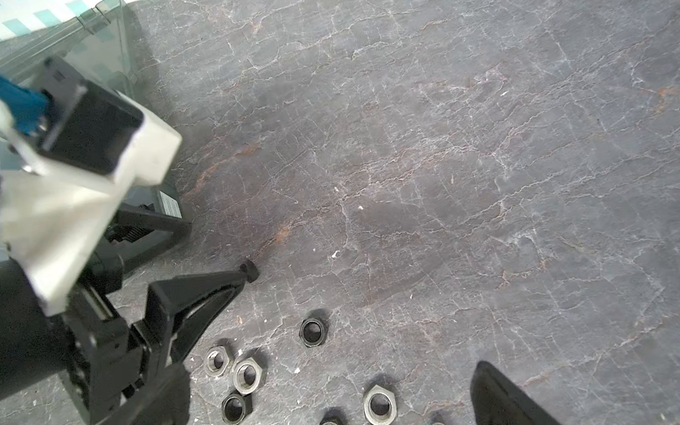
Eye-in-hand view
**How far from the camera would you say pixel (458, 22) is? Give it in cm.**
32.7 cm.

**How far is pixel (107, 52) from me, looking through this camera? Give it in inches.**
The camera is 15.6 in from pixel (107, 52).

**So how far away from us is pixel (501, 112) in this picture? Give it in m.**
It's 0.286 m away.

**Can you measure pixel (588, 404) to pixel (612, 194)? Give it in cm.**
Approximately 15.3 cm.

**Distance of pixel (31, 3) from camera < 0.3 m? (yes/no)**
No.

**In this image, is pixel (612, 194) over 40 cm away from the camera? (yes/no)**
No.

